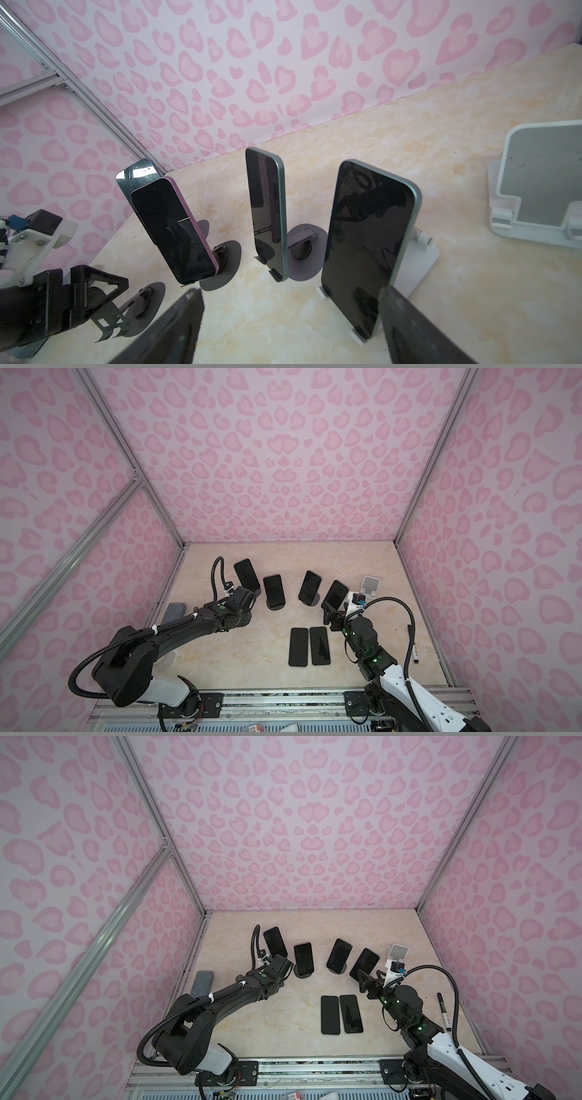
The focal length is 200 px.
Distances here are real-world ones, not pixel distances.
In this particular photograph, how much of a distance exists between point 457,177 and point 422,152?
0.221 ft

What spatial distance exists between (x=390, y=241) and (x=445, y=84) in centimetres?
44.5

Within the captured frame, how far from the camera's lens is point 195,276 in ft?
0.98

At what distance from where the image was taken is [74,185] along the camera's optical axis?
62.7cm

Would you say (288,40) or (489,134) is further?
(288,40)

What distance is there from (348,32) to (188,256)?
50.5cm

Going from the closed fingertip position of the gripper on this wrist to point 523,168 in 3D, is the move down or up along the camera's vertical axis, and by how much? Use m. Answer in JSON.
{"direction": "up", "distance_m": 0.063}

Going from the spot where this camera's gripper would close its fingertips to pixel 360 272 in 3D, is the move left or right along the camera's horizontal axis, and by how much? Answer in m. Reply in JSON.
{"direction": "right", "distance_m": 0.064}

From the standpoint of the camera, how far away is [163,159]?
2.700 ft

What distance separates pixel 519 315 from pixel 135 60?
865 mm

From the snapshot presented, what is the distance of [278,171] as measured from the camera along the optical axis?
0.19m

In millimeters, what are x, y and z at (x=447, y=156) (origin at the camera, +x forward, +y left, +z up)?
(308, -240, 37)

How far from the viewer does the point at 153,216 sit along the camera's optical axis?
28.0cm

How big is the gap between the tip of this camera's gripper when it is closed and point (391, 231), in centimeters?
9.6

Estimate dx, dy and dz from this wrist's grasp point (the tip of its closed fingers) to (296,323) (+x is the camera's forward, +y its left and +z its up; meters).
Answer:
(0.147, -0.009, -0.105)

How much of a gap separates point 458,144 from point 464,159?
1.37 inches

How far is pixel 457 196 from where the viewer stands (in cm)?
26.1

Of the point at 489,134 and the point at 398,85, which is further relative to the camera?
the point at 398,85

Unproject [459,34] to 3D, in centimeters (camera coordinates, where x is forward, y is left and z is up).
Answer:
(40.1, -33.7, 27.5)

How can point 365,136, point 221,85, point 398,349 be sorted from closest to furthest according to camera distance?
point 398,349 → point 365,136 → point 221,85

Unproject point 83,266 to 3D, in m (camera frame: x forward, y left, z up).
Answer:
(0.265, 0.269, -0.102)

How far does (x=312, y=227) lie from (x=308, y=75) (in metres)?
0.37

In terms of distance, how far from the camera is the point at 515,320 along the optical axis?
6.72 inches

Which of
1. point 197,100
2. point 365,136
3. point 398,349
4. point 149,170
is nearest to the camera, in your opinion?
point 398,349

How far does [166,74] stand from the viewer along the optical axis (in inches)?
22.96

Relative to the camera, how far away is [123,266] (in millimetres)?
483

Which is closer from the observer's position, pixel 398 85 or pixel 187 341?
pixel 187 341
